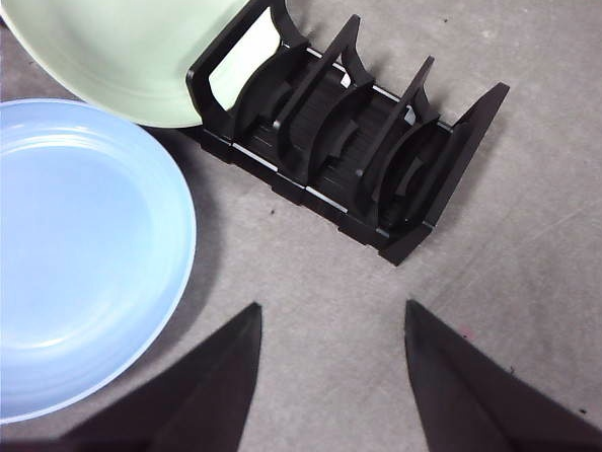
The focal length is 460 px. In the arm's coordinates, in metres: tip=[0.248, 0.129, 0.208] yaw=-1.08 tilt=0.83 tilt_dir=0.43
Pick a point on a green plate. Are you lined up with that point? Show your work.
Green plate: pixel (122, 38)
Going straight down, the gripper lands at: (310, 382)
Offset right in the picture ≈ -0.128 m
Offset up in the picture ≈ 0.195 m
Picture right, in the arm's axes = (cos(yaw), sin(yaw)) = (cos(-1.08), sin(-1.08)) = (0.471, -0.882)
Picture up, in the arm's axes = (-sin(yaw), cos(yaw)) = (0.882, 0.471)
Move = offset right · picture right + offset up · picture up = -0.128 · (0.471, -0.882) + 0.195 · (0.882, 0.471) = (0.112, 0.205) m
New position = tip + move = (0.248, 0.129) + (0.112, 0.205) = (0.360, 0.334) m
Distance to move = √(0.112² + 0.205²) = 0.234 m
Lined up (within 0.02 m)? 0.234 ≥ 0.02, so no
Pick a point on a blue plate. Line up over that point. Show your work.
Blue plate: pixel (81, 260)
Going straight down, the gripper lands at: (310, 382)
Offset right in the picture ≈ -0.148 m
Offset up in the picture ≈ 0.068 m
Picture right, in the arm's axes = (cos(yaw), sin(yaw)) = (cos(-1.08), sin(-1.08)) = (0.471, -0.882)
Picture up, in the arm's axes = (-sin(yaw), cos(yaw)) = (0.882, 0.471)
Move = offset right · picture right + offset up · picture up = -0.148 · (0.471, -0.882) + 0.068 · (0.882, 0.471) = (-0.010, 0.163) m
New position = tip + move = (0.248, 0.129) + (-0.010, 0.163) = (0.238, 0.292) m
Distance to move = √((-0.010)² + 0.163²) = 0.163 m
Lined up before moving (within 0.02 m)? 0.163 ≥ 0.02, so no
